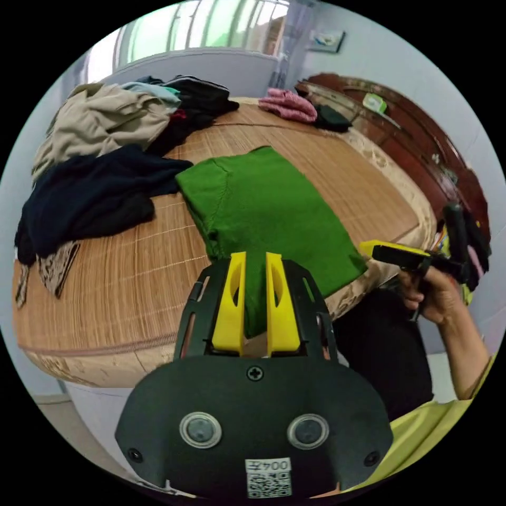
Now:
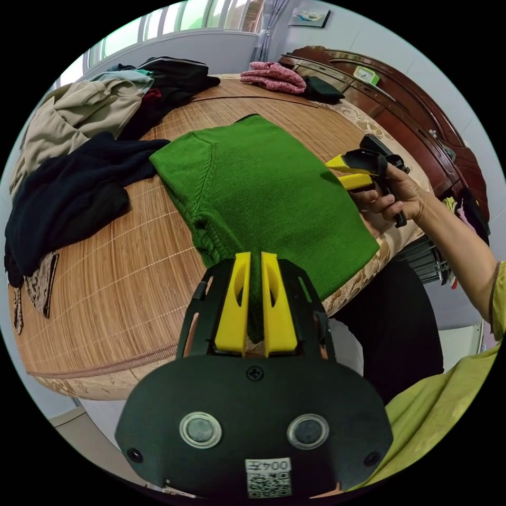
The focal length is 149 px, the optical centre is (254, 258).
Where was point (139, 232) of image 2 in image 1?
[161, 237]
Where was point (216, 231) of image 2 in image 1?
[225, 243]
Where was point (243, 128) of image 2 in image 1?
[255, 158]
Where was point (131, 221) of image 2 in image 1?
[155, 227]
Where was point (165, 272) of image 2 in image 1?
[181, 272]
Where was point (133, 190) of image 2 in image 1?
[158, 202]
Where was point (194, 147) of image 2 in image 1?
[213, 172]
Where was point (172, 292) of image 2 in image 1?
[184, 289]
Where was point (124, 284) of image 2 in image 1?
[143, 278]
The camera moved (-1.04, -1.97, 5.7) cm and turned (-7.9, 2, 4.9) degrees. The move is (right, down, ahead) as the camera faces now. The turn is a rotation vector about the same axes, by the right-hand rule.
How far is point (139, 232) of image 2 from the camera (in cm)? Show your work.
In image 1: (161, 237)
Lens distortion: too large to triangulate
Depth ≈ 23.7 cm
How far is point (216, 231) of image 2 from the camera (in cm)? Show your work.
In image 1: (225, 243)
Lens distortion: small
With the camera's turn undone = (225, 243) rotated by (7.9, -2, -4.9) degrees = (217, 225)
Shift in y = 225 − 231 = -6 px, too small to triangulate
Depth ≈ 20.6 cm
